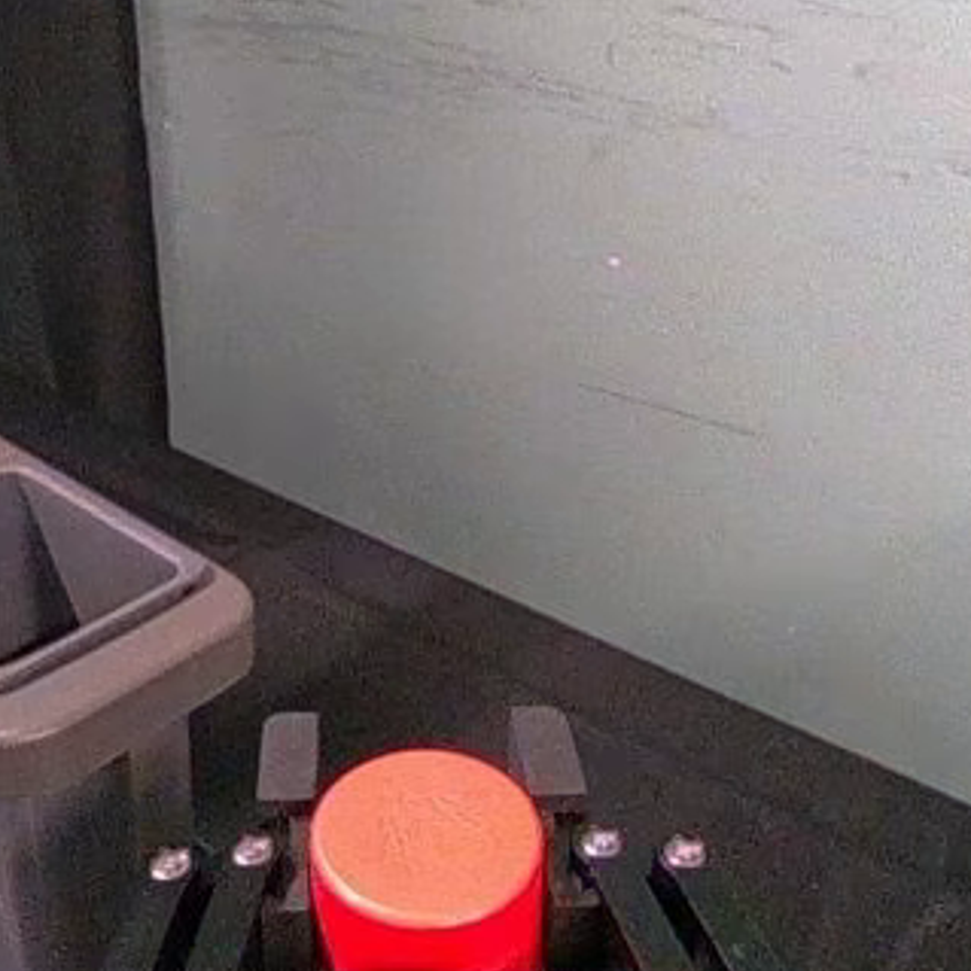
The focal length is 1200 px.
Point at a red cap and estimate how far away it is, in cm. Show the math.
Pixel: (427, 841)
Edges: (311, 875), (543, 875)
Span in the image = 543 - 311 = 232 px
Real span ~ 2.5 cm
Distance from the camera = focal length * real span / span in the image = 1200 * 2.5 / 232 = 12.9 cm
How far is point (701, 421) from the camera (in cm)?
75.9
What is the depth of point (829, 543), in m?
0.728
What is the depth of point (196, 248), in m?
1.017
